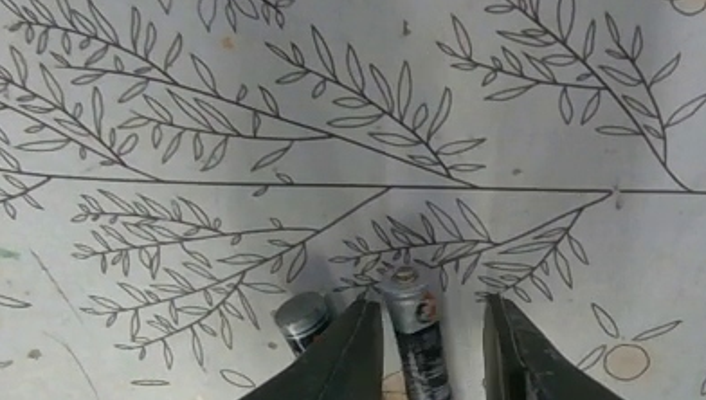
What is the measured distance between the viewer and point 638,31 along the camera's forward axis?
12.4 centimetres

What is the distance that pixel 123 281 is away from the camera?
0.157 m

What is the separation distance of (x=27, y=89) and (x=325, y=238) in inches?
2.27

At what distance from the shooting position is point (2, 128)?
14.6 cm

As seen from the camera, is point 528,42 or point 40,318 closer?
point 528,42

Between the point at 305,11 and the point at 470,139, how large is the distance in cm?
3.5

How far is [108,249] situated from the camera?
0.155m

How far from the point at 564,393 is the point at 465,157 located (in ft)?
0.178

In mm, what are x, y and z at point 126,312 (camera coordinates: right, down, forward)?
(-45, 23, 161)

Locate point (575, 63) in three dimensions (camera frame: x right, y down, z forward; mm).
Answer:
(37, -23, 127)

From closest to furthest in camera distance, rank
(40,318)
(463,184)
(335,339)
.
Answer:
(335,339), (463,184), (40,318)

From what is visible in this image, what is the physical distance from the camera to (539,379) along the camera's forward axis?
0.320 feet

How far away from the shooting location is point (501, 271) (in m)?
0.146

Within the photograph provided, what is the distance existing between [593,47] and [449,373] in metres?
0.071

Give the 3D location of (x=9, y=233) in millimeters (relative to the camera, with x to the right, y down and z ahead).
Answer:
(-65, 6, 155)

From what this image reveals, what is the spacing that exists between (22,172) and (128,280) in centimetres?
2.8

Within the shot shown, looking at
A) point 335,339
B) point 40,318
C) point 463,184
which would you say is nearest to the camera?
point 335,339

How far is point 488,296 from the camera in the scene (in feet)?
0.488

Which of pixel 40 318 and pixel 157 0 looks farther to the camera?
pixel 40 318

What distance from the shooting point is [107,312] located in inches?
6.34

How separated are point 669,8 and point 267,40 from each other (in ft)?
0.216

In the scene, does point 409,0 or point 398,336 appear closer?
point 409,0

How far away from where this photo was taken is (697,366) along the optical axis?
15.1 centimetres
